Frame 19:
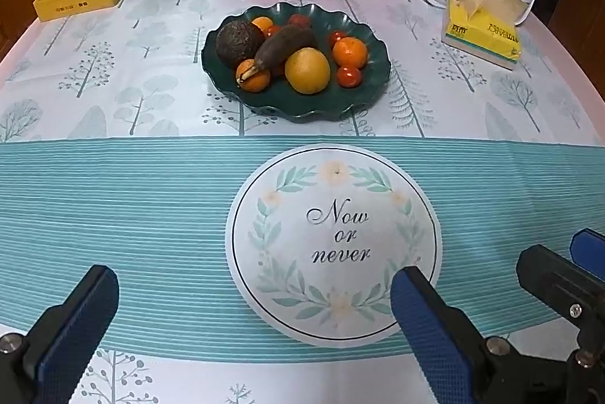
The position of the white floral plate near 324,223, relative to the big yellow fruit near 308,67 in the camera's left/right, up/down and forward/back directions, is 0 in to the right, 6 in down and 3 in back.
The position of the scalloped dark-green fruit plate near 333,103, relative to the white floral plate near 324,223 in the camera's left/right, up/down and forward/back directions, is 1 in to the right, 5 in up and 3 in forward.
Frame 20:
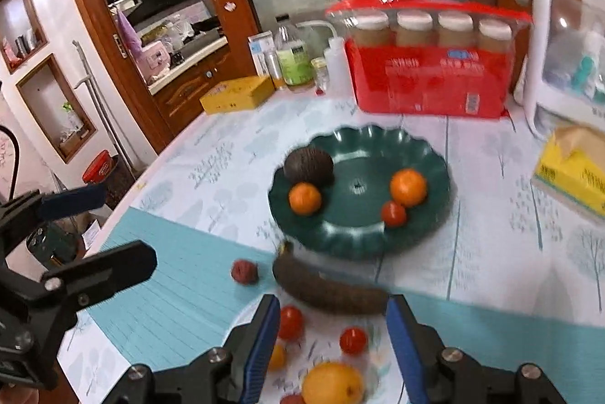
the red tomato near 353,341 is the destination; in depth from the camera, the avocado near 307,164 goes closer
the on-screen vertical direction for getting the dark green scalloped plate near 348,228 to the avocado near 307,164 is up
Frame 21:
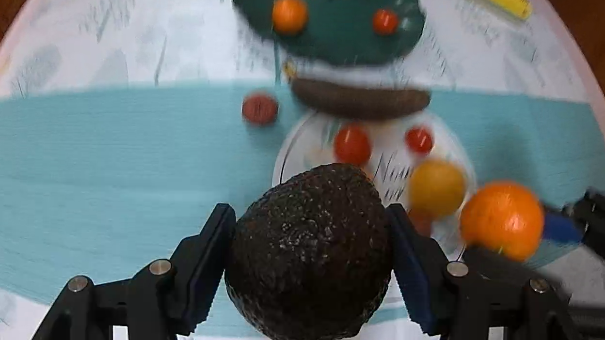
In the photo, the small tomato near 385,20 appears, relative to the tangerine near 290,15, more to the right.
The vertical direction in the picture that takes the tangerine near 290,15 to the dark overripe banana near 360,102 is down.
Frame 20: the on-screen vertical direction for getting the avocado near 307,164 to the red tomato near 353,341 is down
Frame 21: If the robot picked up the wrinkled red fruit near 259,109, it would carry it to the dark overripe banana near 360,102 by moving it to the right in the frame.
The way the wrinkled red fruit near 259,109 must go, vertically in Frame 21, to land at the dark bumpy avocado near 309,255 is down.
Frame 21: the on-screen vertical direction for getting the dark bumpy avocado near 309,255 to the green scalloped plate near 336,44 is up
